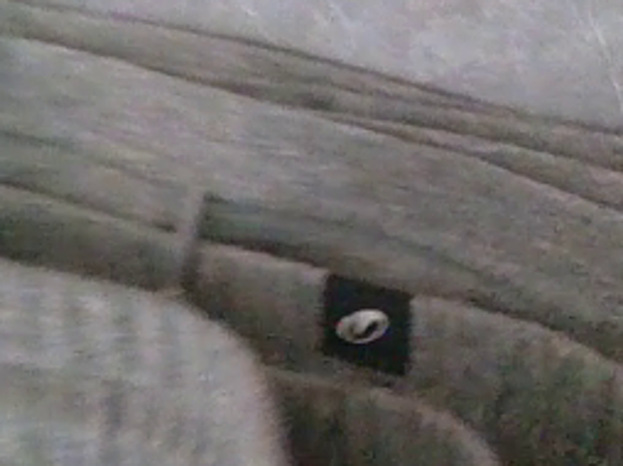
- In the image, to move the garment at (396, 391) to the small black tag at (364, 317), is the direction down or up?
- Up.
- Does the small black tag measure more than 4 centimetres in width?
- No.
